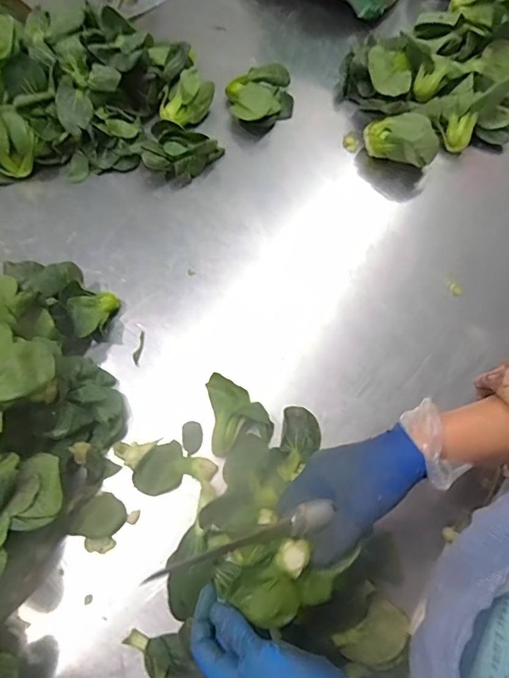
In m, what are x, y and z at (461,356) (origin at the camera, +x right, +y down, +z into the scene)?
(0.247, 0.021, 0.540)

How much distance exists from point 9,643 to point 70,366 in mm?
265

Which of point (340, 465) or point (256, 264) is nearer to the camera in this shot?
point (340, 465)

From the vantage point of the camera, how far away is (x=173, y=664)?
16.28 inches

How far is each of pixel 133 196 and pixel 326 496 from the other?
479 mm

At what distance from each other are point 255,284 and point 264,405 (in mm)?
155

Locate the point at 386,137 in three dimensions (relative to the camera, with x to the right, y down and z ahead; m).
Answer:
(0.178, -0.272, 0.610)

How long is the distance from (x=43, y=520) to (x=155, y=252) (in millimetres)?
342

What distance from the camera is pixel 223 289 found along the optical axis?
0.570 meters

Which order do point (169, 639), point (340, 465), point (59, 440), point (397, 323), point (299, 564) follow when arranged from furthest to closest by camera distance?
1. point (397, 323)
2. point (59, 440)
3. point (169, 639)
4. point (340, 465)
5. point (299, 564)

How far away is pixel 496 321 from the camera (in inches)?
22.18

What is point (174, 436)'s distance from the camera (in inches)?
19.63

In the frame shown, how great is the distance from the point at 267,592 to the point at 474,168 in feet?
2.084

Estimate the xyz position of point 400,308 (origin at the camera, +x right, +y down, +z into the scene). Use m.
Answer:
(0.183, -0.039, 0.568)

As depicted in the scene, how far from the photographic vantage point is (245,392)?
0.511 meters

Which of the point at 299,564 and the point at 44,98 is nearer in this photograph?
the point at 299,564

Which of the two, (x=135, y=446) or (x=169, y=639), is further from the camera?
(x=135, y=446)

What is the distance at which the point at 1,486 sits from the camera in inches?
15.38

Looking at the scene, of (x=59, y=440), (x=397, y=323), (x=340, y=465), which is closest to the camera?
(x=340, y=465)

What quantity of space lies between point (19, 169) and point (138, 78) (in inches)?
8.37

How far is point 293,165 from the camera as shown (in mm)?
653

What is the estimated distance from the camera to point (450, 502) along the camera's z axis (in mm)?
470

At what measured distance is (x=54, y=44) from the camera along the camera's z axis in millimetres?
611
